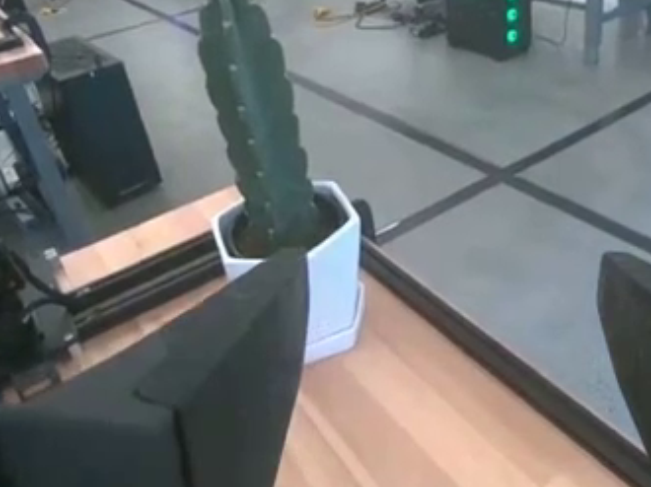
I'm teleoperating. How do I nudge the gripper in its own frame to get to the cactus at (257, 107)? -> 4.7 in left / 2.6 in down / 16.2 in forward.
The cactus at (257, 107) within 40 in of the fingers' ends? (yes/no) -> Yes.
